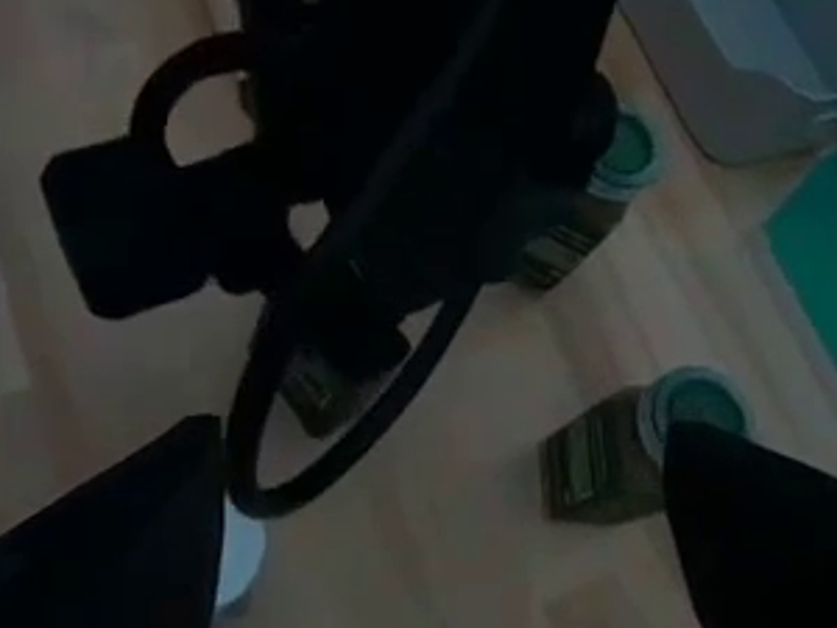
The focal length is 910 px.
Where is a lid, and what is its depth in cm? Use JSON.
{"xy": [693, 394], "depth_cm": 35.3}
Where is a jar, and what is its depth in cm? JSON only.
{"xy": [606, 450], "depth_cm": 37.8}
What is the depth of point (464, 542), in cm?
41.6
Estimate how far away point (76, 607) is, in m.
0.064
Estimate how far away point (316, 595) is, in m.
0.389
